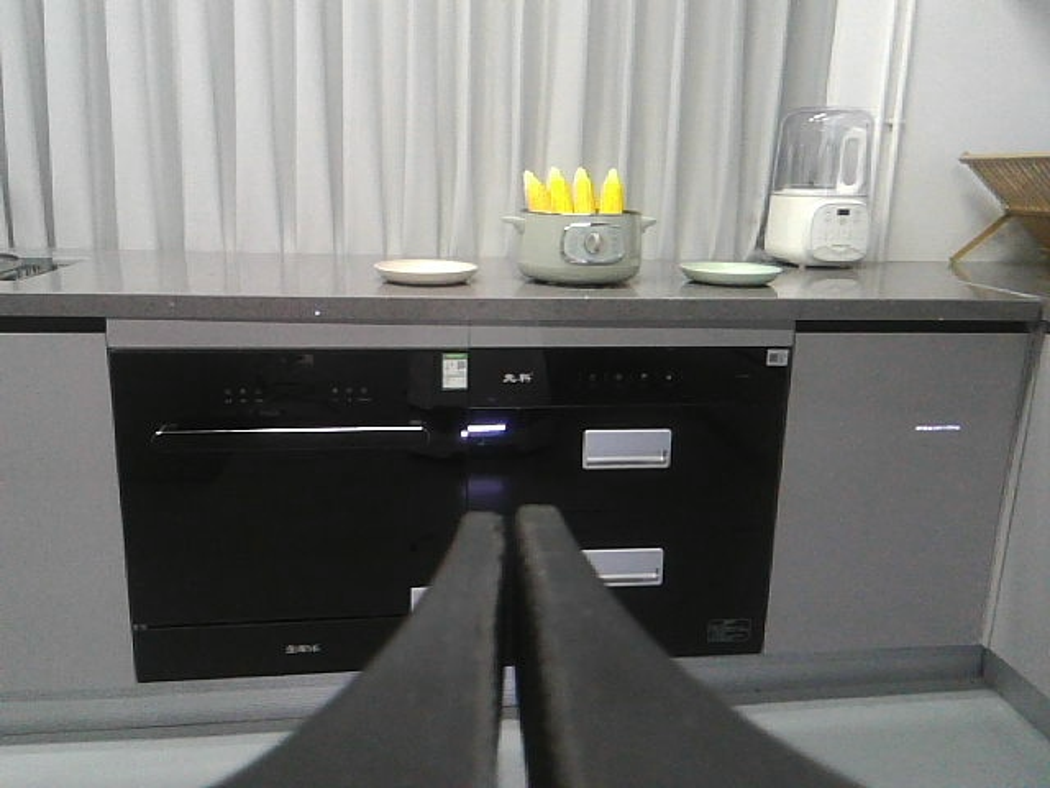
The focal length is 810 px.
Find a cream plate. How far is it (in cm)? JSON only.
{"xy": [424, 271], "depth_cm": 159.9}
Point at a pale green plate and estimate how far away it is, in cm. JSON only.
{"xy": [734, 273], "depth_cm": 156.6}
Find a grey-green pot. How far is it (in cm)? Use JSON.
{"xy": [578, 247], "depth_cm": 147.4}
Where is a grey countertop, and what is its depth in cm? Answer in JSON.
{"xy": [919, 294], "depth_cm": 155.3}
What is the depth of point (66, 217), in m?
1.873
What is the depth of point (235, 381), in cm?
136.5
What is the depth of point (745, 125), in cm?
202.0
